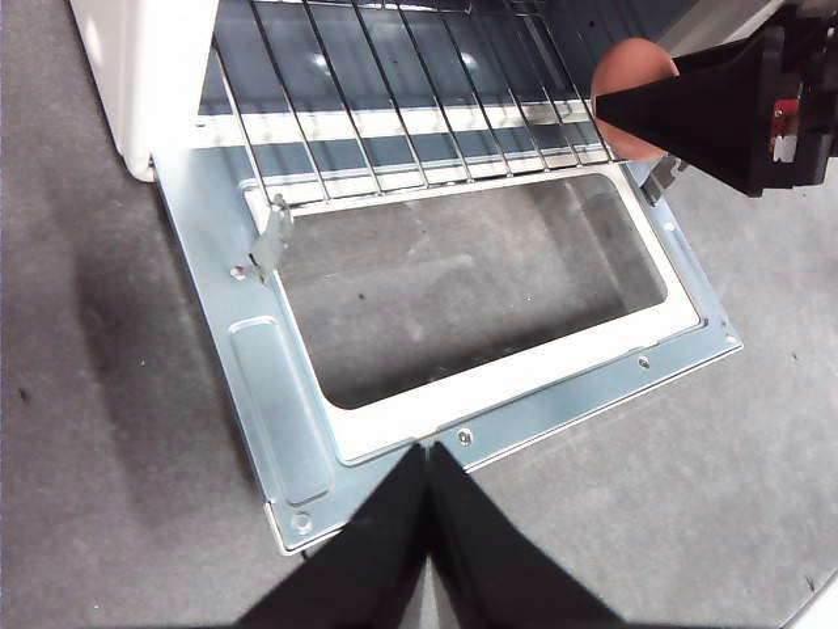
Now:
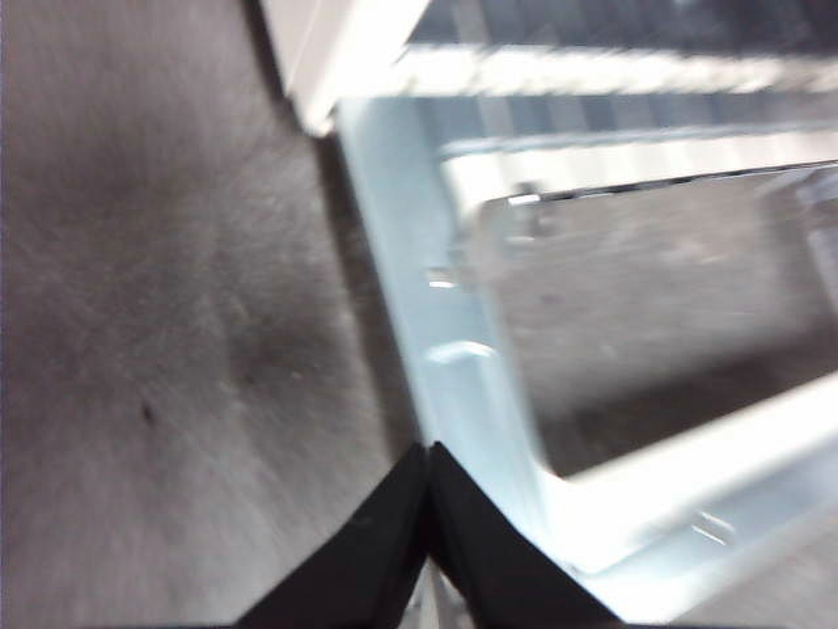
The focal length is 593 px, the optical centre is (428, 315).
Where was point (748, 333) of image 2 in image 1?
[534, 313]
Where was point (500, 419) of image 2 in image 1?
[290, 371]
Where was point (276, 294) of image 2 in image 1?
[126, 303]
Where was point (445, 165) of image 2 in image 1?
[243, 197]
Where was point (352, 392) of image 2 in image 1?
[191, 372]
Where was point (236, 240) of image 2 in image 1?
[91, 266]
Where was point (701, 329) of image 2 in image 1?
[492, 312]
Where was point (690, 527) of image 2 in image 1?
[451, 442]
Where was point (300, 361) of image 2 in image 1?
[146, 351]
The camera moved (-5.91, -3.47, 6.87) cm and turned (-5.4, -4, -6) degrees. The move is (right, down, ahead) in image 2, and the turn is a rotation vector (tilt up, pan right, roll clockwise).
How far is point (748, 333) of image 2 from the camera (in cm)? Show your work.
Same point in image 1: (534, 313)
Lens distortion: small
Corrected for the turn = (534, 313) rotated by (5.4, 4, 6) degrees = (580, 270)
Parallax in x = 580 - 748 = -168 px
Pixels from centre = 580 - 428 = 152 px
Depth = (focal length · move right - pixels from centre · move ahead) / parallax = (593 · (-5.91) - 152 · 6.87) / (-168) = (-3504.63 - 1044.24) / (-168) = -4548.87 / (-168) = 27.1 cm
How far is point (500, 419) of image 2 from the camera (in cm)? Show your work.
Same point in image 1: (290, 371)
Lens distortion: small
Corrected for the turn = (290, 371) rotated by (5.4, 4, 6) degrees = (331, 302)
Parallax in x = 331 - 500 = -169 px
Pixels from centre = 331 - 428 = -97 px
Depth = (focal length · move right - pixels from centre · move ahead) / parallax = (593 · (-5.91) - (-97) · 6.87) / (-169) = (-3504.63 - (-666.39)) / (-169) = -2838.24 / (-169) = 16.8 cm
